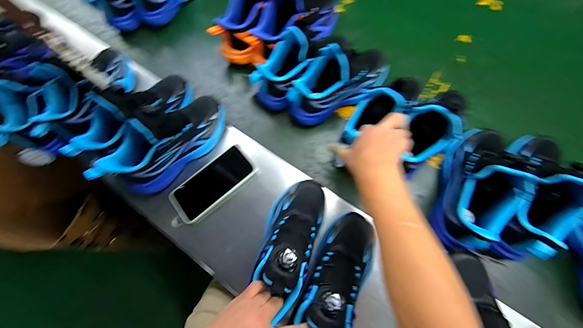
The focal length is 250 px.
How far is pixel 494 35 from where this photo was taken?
577 mm

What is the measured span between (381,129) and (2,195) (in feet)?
4.11

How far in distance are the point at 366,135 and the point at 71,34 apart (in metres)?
0.80

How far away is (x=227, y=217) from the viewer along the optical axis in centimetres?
47.9

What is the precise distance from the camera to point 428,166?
1.643ft

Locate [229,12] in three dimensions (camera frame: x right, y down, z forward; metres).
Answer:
(-0.134, -0.325, 0.546)

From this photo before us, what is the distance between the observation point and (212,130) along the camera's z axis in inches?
19.57

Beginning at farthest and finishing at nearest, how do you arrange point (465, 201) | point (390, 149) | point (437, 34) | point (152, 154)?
point (437, 34)
point (152, 154)
point (465, 201)
point (390, 149)

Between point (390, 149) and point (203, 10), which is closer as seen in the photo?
point (390, 149)

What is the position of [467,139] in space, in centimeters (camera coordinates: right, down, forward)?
(32.4, -4.6, 46.7)

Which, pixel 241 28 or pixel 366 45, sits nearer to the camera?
pixel 241 28

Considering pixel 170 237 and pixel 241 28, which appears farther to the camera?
pixel 241 28

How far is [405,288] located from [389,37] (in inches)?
22.47

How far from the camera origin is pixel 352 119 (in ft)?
1.48

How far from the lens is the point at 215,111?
50.0 centimetres

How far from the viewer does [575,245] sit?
1.352ft

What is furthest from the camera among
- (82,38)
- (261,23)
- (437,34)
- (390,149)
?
(82,38)

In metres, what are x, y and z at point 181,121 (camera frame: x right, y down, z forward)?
(-0.198, -0.076, 0.457)

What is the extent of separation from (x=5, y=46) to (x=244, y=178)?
63.5cm

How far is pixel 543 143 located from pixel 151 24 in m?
0.88

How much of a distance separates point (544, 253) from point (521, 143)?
0.710ft

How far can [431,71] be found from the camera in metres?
0.56

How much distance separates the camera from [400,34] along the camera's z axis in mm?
607
